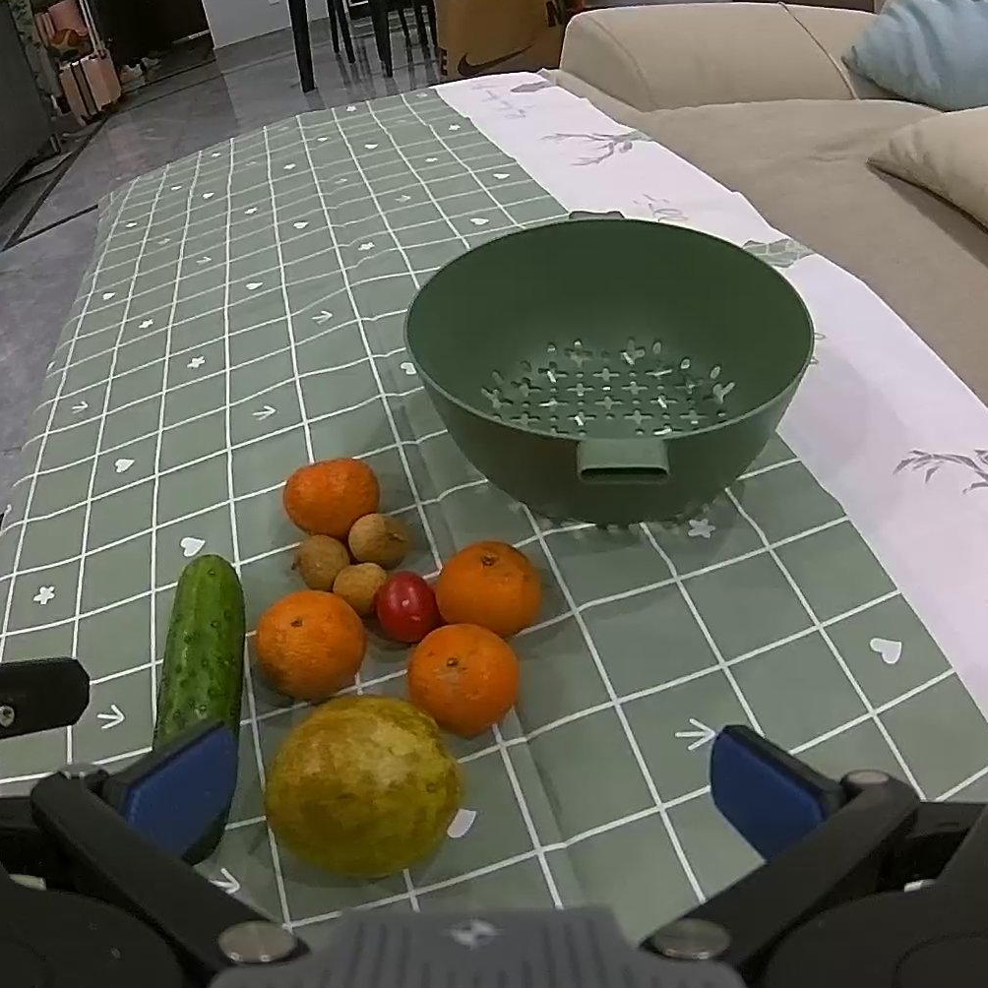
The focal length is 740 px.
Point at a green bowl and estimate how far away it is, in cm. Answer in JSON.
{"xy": [610, 368], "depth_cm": 42.8}
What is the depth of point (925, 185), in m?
0.530
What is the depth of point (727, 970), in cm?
5.1
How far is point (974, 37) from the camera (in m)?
0.632
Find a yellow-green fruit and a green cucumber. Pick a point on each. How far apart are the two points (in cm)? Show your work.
Yellow-green fruit: pixel (364, 781), depth ≈ 22.2 cm
Green cucumber: pixel (205, 648), depth ≈ 29.4 cm
Difference in the image plane ≈ 8.5 cm
Depth difference = 29.4 - 22.2 = 7.2 cm
Distance = √(difference in the image plane² + depth difference²) = √(8.5² + 7.2²) = 11.1 cm
